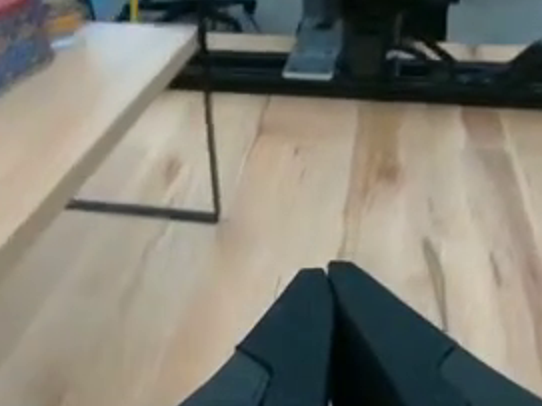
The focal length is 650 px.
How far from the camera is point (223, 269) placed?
0.437 m

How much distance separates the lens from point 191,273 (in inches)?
17.13

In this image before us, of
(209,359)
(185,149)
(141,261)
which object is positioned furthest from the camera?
(185,149)

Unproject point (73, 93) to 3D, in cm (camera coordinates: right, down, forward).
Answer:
(-9.9, -5.5, 32.1)

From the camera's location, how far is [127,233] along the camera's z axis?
0.476 meters

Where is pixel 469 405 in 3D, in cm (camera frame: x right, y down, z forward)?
(1.9, 1.9, 6.2)

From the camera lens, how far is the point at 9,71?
32.0cm

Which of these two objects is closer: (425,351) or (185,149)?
(425,351)

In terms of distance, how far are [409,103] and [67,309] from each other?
15.99 inches

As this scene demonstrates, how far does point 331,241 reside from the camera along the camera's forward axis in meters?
0.461

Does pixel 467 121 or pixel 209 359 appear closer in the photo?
pixel 209 359

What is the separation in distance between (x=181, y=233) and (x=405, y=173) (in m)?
0.196

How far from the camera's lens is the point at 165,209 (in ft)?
1.640

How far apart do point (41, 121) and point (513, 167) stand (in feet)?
1.305

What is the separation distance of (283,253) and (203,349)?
0.101 m

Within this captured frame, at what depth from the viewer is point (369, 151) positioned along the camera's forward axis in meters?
0.575

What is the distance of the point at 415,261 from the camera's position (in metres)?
0.441

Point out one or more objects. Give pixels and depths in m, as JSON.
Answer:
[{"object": "broad black crossbar", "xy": [251, 75], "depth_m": 0.689}]
